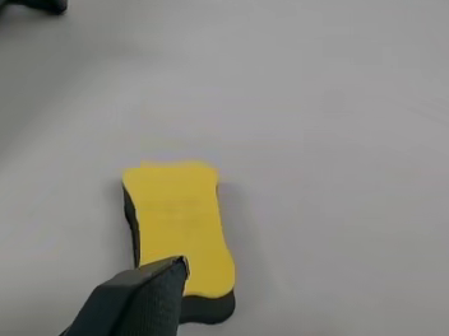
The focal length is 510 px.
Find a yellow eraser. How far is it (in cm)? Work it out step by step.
Position in the image: (171, 197)
Edges: (135, 251), (223, 235)
Size in pixels = sqrt((223 - 135)^2 + (251 - 235)^2) = 89 px
Real size ≈ 3.0 cm
Distance from the camera = focal length * real size / size in pixels = 510 * 3.0 / 89 = 17.2 cm
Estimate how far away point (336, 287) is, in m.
0.18
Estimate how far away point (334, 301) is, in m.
0.18
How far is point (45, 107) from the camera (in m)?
0.22
